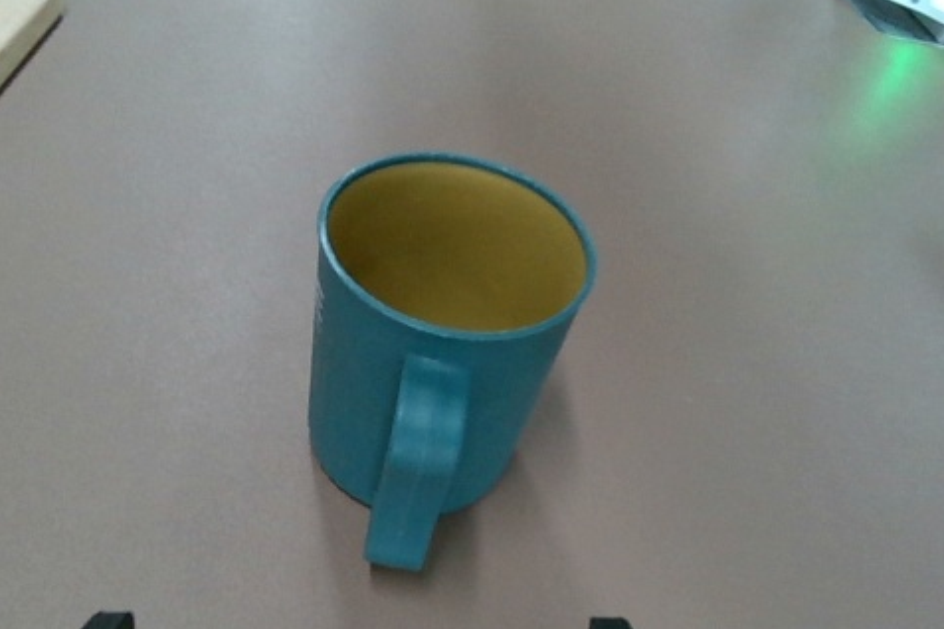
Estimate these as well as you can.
breadth of the cup	72 mm
the cup len	116 mm
the cup z distance from camera	268 mm
